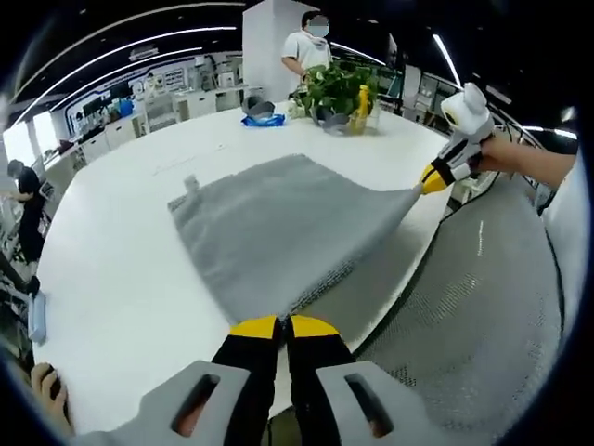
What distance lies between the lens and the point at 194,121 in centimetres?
85.2

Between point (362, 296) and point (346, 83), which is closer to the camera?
point (362, 296)

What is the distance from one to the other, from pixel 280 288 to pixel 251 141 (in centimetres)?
51.0

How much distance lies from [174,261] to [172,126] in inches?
36.54

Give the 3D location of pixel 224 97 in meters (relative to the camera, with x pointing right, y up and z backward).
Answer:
(-1.383, 2.664, -3.270)

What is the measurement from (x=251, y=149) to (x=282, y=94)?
289.5cm

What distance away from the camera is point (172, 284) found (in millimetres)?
222

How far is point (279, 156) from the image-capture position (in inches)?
19.57

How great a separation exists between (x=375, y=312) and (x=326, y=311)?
0.210ft

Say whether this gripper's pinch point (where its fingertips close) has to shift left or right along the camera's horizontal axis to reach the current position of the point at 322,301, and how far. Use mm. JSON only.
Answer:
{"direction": "right", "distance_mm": 40}

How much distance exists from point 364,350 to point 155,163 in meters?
0.687

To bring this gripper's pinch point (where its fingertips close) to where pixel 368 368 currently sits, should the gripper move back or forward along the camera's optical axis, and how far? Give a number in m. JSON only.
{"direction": "back", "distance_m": 0.070}

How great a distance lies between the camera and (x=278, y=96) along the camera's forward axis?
2700 millimetres

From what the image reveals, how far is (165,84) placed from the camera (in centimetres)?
393.8

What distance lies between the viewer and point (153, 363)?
0.141 meters

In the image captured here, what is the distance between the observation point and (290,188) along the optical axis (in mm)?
369

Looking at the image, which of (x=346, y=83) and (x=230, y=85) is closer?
(x=346, y=83)

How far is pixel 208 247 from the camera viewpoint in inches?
10.29

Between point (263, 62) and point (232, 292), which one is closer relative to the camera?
point (232, 292)

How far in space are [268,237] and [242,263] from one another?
0.175 feet

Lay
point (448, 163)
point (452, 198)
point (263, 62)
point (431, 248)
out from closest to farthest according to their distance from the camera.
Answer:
1. point (448, 163)
2. point (431, 248)
3. point (452, 198)
4. point (263, 62)

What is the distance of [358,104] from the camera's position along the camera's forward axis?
2.060ft

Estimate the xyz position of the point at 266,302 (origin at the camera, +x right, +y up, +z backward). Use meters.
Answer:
(-0.026, -0.083, -0.202)

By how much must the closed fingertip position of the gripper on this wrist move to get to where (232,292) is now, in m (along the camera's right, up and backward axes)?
(-0.066, -0.027, -0.091)

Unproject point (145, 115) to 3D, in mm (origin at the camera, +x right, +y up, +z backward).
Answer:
(-1863, 1409, -1694)

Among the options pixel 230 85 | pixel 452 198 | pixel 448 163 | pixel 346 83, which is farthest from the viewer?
pixel 230 85

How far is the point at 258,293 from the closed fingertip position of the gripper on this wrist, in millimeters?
97
